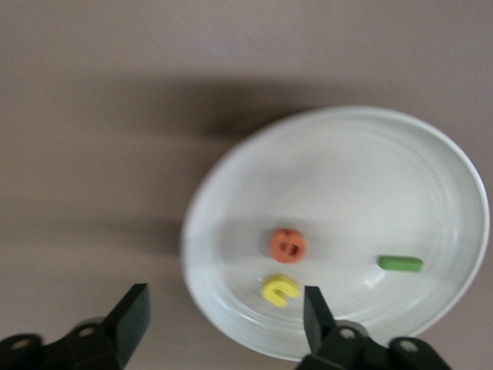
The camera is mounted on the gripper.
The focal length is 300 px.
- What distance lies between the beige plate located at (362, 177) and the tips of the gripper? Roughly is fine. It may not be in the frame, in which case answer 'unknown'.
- 11 centimeters
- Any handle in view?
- No
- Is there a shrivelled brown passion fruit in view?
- No
